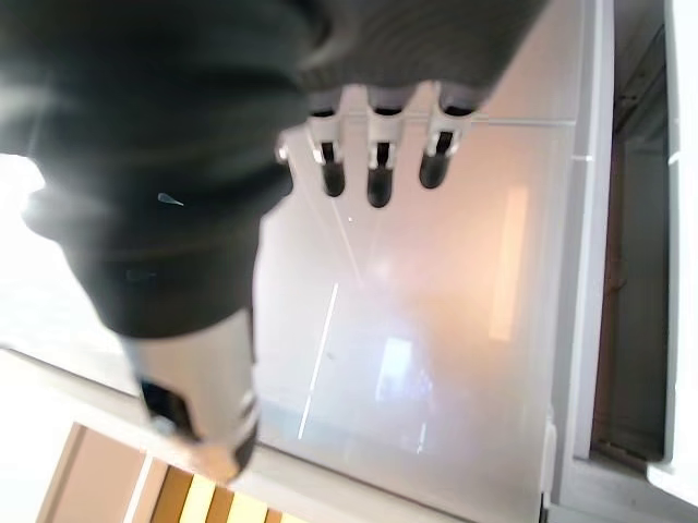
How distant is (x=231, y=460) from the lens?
9.1 centimetres

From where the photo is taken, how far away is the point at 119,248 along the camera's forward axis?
5.9cm

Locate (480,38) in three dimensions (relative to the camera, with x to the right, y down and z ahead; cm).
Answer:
(3.1, -5.1, 7.3)

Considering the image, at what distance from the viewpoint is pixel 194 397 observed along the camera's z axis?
78mm

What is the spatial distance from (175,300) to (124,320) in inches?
0.42

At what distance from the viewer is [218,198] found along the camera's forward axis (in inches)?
2.40

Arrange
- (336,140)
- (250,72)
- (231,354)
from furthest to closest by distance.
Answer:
(336,140)
(231,354)
(250,72)

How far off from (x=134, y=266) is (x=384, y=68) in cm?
6.6

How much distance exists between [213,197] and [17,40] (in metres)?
0.03

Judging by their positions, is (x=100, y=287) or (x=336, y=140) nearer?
(x=100, y=287)

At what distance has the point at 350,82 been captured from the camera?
3.09 inches

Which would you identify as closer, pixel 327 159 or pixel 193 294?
pixel 193 294

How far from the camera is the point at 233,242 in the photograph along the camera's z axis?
6.7 centimetres

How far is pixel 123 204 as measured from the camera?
56 mm

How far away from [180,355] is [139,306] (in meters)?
0.01

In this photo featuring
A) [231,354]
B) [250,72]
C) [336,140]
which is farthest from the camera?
[336,140]

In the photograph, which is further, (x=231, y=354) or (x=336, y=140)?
(x=336, y=140)

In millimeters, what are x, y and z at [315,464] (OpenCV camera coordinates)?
(-20, 224, 415)

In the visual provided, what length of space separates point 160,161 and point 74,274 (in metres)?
0.03

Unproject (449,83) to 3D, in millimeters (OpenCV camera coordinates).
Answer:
(30, -49, 87)

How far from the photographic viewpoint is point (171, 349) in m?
0.07

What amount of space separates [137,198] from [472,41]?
0.242 ft

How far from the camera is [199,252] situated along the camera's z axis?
0.209ft
